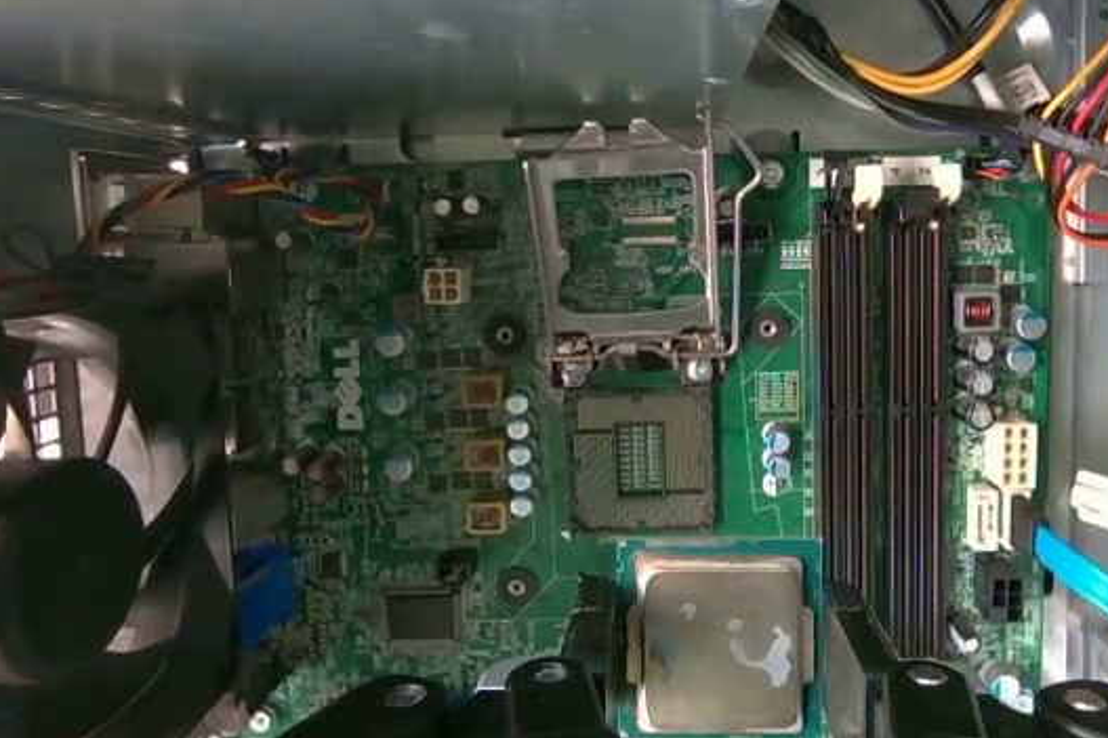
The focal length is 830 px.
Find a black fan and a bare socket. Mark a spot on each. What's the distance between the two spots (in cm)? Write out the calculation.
Black fan: at (74, 518), depth ≈ 14.3 cm
Bare socket: at (644, 463), depth ≈ 23.8 cm
Gap in the image plane ≈ 9.8 cm
Depth gap = 23.8 − 14.3 = 9.5 cm
Total distance = √(gap in the image plane² + depth gap²) = √(9.8² + 9.5²) = 13.6 cm
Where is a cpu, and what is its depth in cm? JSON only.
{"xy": [720, 652], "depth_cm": 15.1}
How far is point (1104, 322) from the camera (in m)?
0.25
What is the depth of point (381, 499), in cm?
24.2
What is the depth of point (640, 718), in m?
0.15
